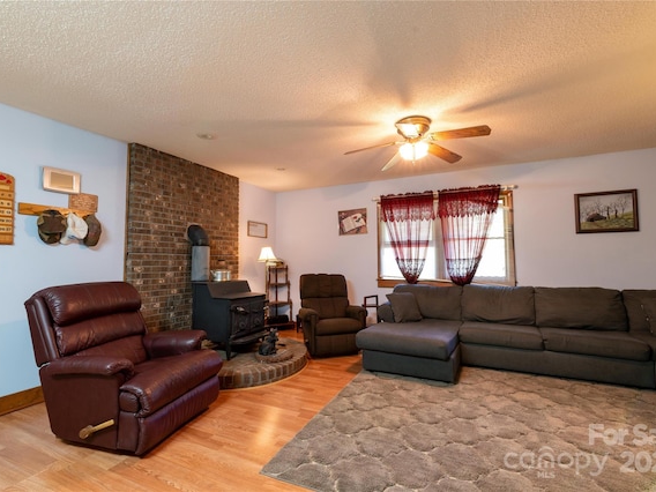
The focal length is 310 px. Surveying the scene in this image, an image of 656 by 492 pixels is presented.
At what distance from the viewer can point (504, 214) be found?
4104mm

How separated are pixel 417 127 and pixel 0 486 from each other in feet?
11.8

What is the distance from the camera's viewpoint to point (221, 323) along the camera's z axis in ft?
11.3

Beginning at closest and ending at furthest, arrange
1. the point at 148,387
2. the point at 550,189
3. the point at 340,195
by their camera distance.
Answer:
1. the point at 148,387
2. the point at 550,189
3. the point at 340,195

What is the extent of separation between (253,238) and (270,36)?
3.65 meters

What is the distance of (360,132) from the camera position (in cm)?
301

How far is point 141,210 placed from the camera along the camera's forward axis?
3424mm

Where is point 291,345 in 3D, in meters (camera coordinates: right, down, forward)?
(-0.45, 1.26, 3.86)

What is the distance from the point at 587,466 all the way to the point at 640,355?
5.15ft

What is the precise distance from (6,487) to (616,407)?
4.10 meters

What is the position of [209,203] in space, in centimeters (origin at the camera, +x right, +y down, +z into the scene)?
(-162, -58, 426)

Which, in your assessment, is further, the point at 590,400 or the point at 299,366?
the point at 299,366

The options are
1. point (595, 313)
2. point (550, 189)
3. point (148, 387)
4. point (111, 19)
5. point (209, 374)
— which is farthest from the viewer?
point (550, 189)

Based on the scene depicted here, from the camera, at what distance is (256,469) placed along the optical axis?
1.82 m

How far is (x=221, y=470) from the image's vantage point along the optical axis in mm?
1816

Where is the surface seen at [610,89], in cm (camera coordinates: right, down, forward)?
(211, -117, 221)

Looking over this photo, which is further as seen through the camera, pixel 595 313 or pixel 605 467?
pixel 595 313

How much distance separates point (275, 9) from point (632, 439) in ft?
11.1

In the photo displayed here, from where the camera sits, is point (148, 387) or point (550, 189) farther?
point (550, 189)

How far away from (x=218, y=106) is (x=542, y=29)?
7.44ft

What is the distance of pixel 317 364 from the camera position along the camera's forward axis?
360 centimetres

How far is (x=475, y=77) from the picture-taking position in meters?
2.10

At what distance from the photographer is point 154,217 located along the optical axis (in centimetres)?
355
